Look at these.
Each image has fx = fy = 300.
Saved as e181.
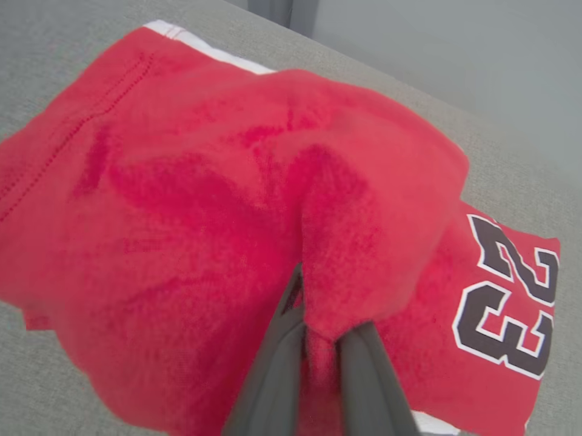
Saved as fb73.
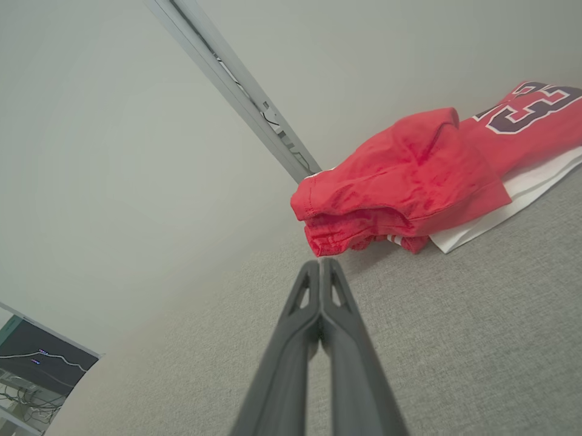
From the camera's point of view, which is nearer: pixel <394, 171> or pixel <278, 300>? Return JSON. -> {"value": "pixel <394, 171>"}
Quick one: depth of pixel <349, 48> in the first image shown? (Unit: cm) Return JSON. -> {"value_cm": 50.5}
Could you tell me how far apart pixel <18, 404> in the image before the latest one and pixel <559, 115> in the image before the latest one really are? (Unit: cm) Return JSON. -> {"value_cm": 67.0}
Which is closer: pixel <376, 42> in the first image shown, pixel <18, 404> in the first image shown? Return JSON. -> {"value": "pixel <18, 404> in the first image shown"}
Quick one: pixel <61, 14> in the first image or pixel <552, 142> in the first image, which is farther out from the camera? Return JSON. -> {"value": "pixel <552, 142> in the first image"}
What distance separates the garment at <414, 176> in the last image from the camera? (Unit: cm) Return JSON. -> {"value_cm": 25.7}
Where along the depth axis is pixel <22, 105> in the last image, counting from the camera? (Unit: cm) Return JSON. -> {"value_cm": 69.6}
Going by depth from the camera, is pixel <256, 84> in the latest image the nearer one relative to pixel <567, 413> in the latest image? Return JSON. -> {"value": false}
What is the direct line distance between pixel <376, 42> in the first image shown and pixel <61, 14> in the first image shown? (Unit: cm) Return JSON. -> {"value_cm": 40.3}
